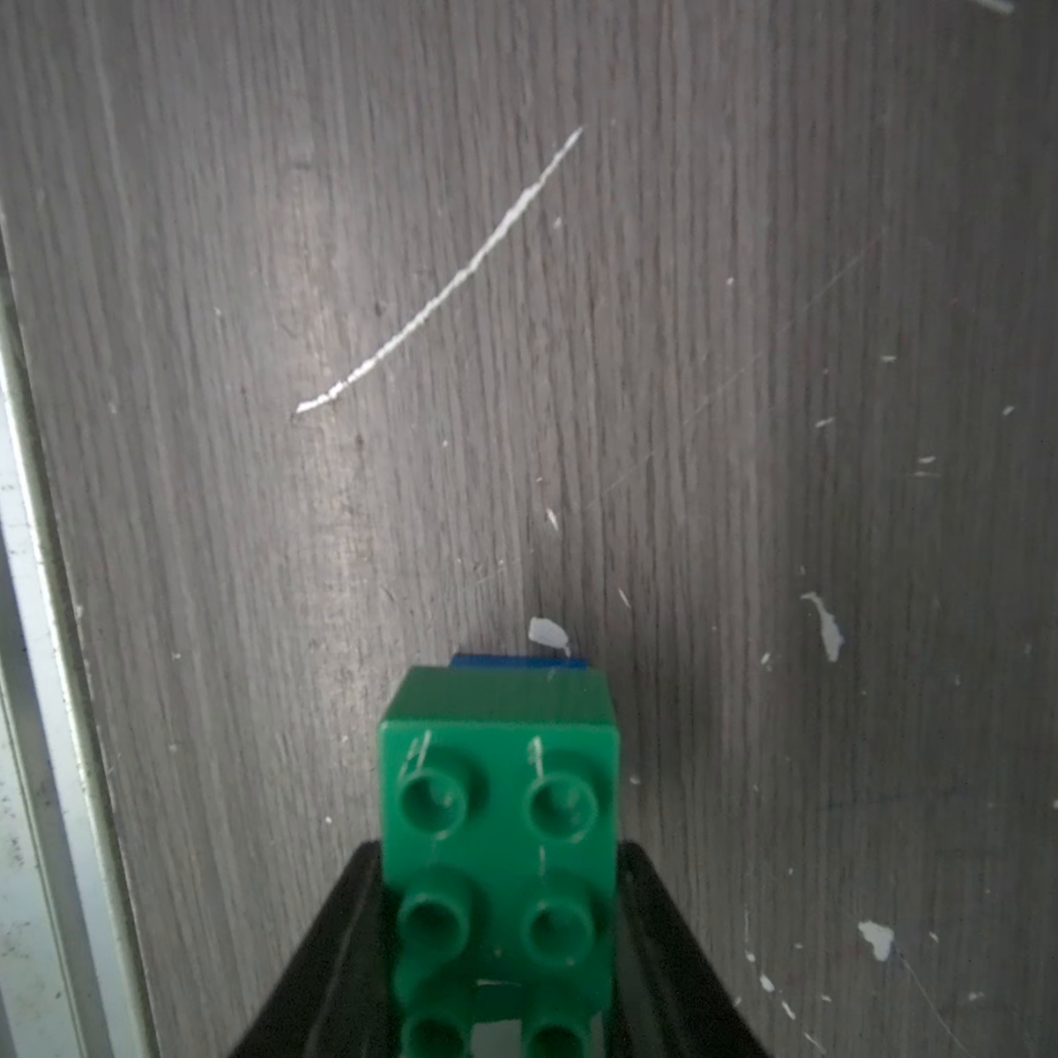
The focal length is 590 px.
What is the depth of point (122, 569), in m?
0.142
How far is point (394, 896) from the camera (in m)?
0.079
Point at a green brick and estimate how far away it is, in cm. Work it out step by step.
Pixel: (497, 743)
Endpoints: (383, 862), (615, 862)
Apparent size = 615 − 383 = 232 px
Real size ≈ 3.1 cm
Distance = focal length × real size / apparent size = 590 × 3.1 / 232 = 7.9 cm
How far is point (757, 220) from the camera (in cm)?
11.6
